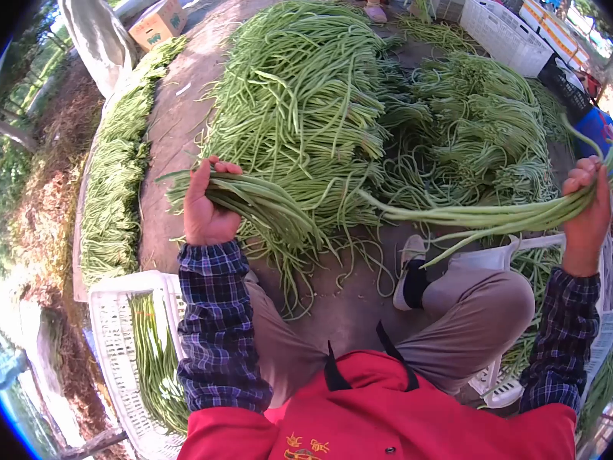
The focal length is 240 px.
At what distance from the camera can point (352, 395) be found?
28.7 cm

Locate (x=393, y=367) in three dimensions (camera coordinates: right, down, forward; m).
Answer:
(0.152, 0.243, 0.346)

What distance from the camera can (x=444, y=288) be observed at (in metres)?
0.450

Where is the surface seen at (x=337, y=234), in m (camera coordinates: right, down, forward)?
(0.097, 0.015, 0.735)

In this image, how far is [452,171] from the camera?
744mm

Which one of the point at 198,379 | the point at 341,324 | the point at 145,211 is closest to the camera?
the point at 198,379

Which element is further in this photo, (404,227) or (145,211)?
(145,211)

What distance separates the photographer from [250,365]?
26.9 cm

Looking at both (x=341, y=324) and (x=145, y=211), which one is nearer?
(x=341, y=324)

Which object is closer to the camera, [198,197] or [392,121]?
[198,197]

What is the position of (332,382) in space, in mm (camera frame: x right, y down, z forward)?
(41, 252, 331)

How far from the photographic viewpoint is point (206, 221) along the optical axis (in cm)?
27.1

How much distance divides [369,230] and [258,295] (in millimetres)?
482

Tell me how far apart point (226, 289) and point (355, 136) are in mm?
525

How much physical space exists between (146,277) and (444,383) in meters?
0.849

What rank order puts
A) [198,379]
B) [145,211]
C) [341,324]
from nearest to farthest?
[198,379] < [341,324] < [145,211]

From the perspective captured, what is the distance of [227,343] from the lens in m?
0.250

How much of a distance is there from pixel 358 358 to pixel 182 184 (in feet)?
1.329

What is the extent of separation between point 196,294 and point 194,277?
2.1 cm

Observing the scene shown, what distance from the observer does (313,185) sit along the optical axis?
2.064ft

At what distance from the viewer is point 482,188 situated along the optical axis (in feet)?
2.281

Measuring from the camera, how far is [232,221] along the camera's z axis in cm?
29.0

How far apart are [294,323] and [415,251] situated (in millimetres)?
448
